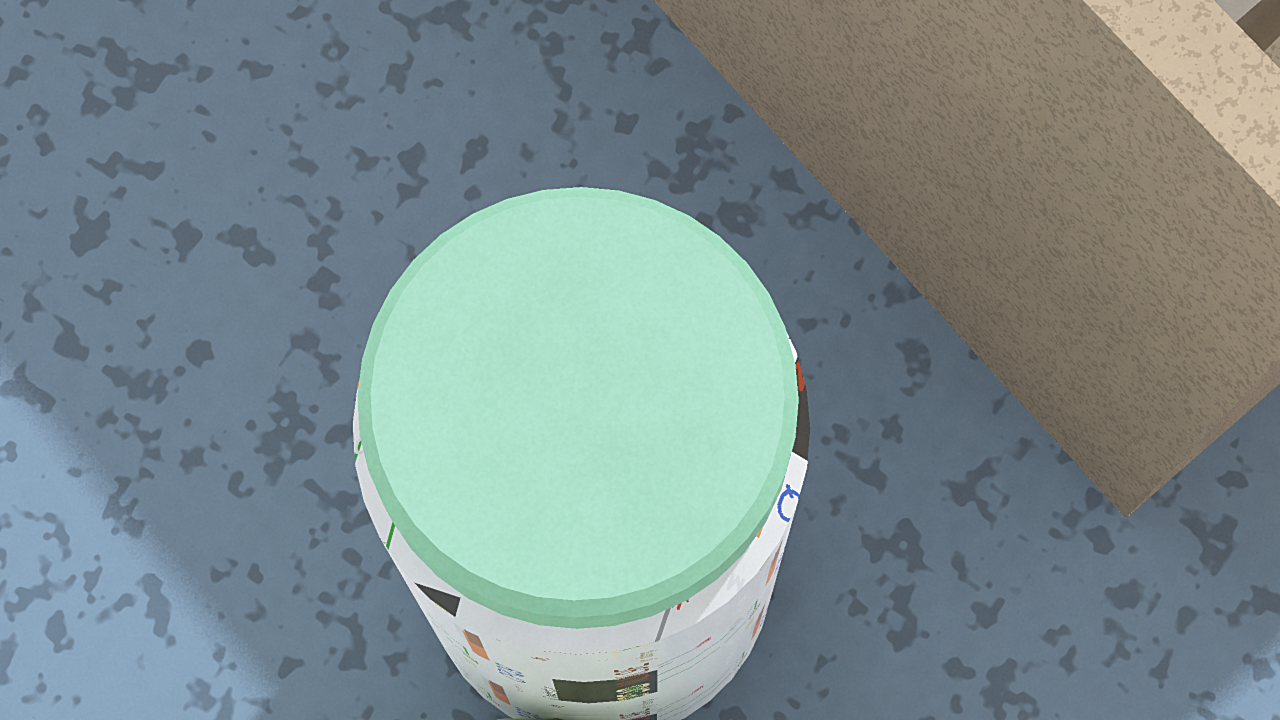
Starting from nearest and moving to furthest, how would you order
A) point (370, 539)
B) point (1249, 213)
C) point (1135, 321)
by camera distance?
point (1249, 213) → point (1135, 321) → point (370, 539)

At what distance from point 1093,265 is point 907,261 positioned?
9.1 cm

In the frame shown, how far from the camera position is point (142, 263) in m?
0.522

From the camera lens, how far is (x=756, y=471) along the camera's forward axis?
14.11 inches

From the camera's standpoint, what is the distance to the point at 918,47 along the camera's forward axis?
42.1 centimetres

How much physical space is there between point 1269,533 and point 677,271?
0.619 feet

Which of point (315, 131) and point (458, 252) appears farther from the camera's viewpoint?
point (315, 131)

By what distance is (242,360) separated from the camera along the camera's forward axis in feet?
1.696

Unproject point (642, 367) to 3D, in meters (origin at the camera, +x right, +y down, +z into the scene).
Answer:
(0.000, 0.001, 0.362)

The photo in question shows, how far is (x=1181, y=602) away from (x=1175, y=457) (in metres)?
0.057

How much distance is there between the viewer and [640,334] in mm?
363

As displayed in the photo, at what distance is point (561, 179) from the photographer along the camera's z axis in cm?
52.5

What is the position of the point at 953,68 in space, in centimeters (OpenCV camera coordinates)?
(4.9, -4.5, 41.4)

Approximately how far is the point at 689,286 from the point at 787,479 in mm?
33

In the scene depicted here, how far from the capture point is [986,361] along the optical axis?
0.514 metres

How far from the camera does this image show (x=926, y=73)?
426 millimetres

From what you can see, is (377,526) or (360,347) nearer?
(377,526)
